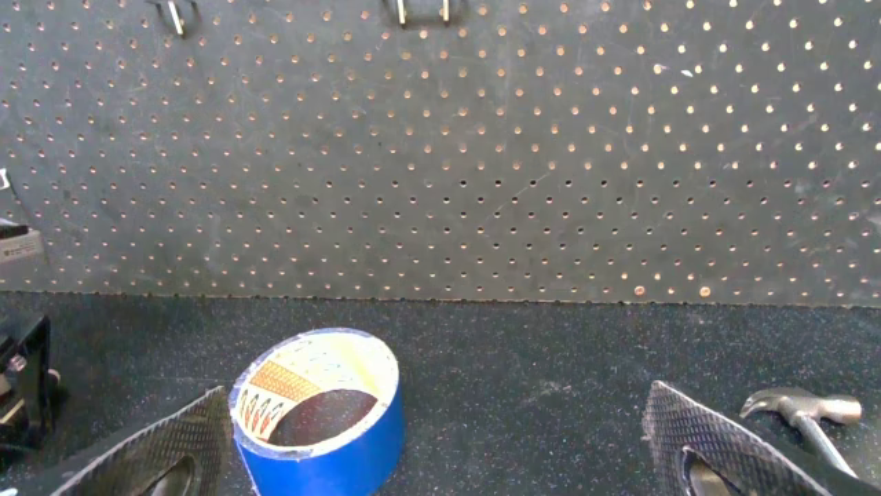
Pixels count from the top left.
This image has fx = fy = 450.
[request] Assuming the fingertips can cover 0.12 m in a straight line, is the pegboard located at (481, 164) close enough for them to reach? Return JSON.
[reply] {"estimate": false}
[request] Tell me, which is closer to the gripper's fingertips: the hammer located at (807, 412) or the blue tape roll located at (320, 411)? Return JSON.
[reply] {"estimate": "blue tape roll"}
